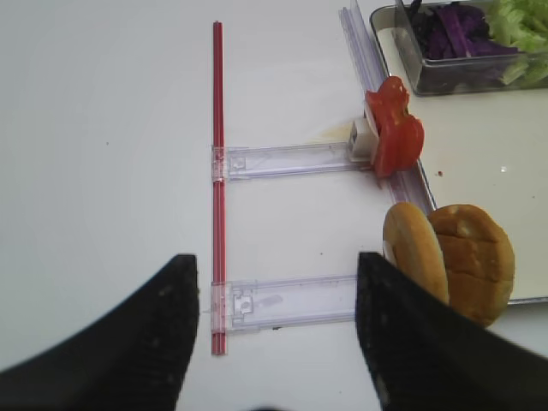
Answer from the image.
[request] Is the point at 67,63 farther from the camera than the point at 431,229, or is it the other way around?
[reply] the point at 67,63
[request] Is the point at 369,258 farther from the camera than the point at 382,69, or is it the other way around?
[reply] the point at 382,69
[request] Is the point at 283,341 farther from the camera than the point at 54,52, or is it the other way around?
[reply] the point at 54,52
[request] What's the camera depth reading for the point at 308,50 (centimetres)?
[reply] about 49.8 centimetres
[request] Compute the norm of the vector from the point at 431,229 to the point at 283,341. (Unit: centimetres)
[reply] about 14.0 centimetres
